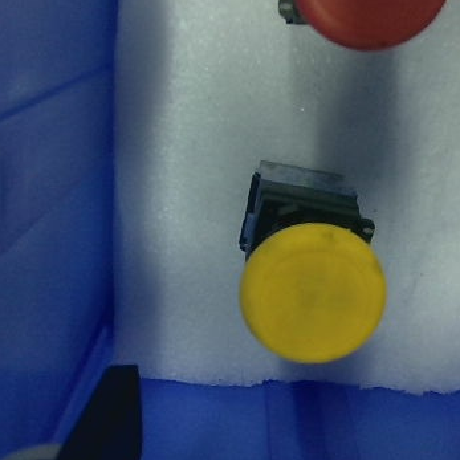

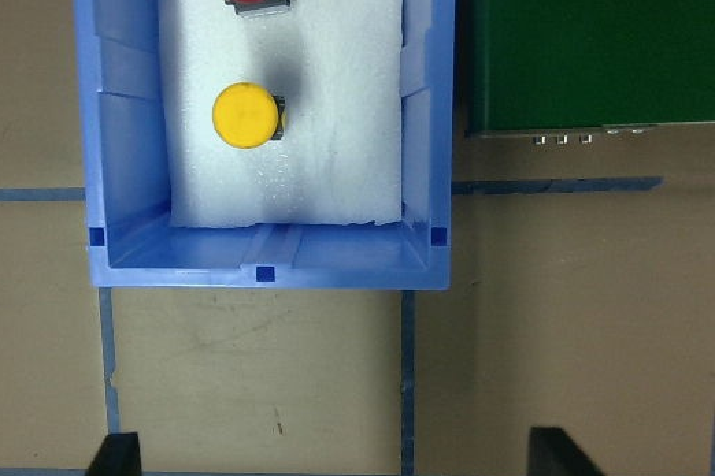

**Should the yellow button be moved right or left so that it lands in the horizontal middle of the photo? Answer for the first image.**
left

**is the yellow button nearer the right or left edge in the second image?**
left

